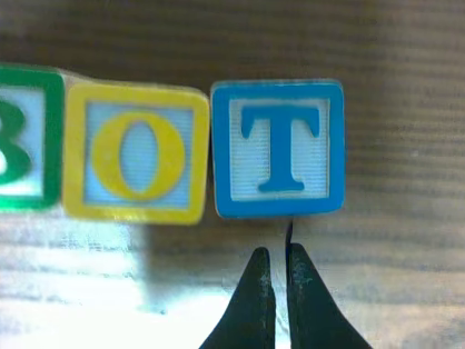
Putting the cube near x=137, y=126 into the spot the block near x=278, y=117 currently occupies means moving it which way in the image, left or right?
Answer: right
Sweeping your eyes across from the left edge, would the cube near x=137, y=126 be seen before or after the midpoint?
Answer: before
